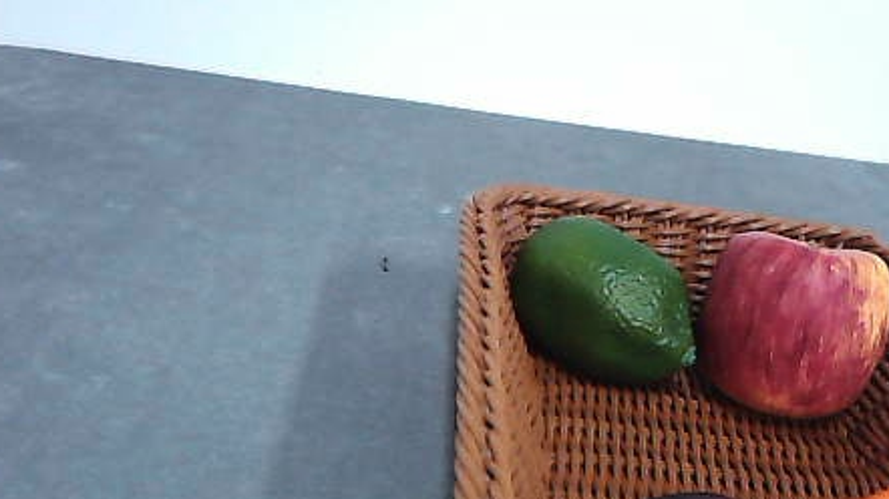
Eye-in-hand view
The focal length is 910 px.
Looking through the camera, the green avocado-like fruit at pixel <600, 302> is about 13.8 inches away.
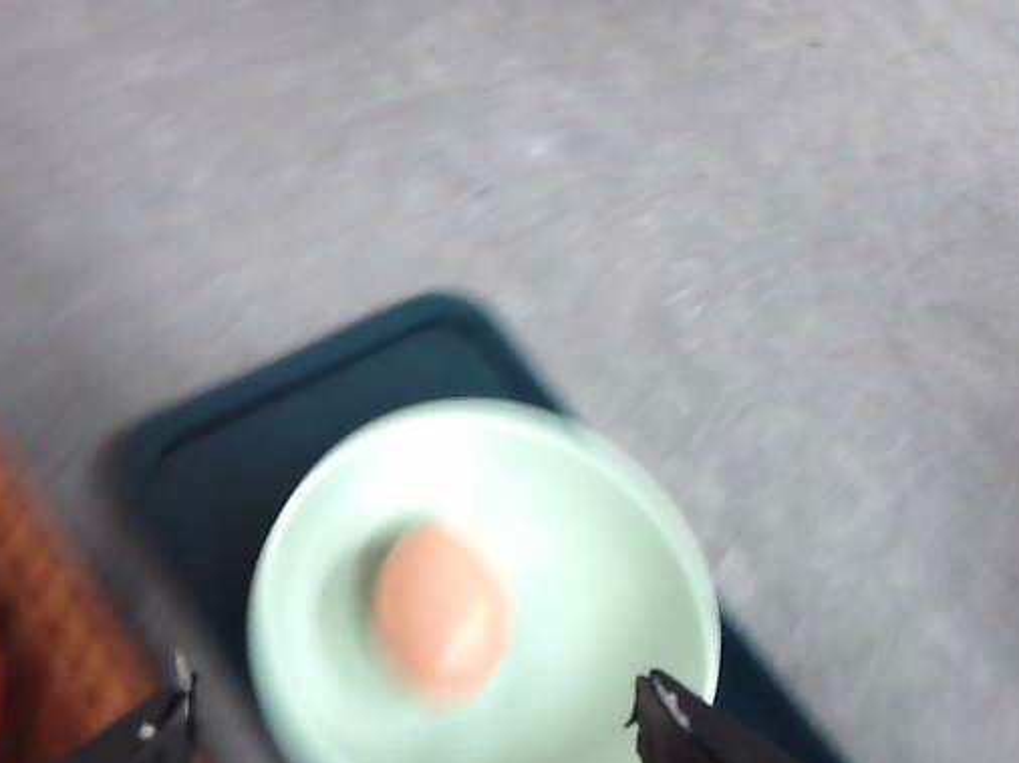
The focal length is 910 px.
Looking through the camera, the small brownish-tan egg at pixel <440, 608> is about 12.4 inches away.
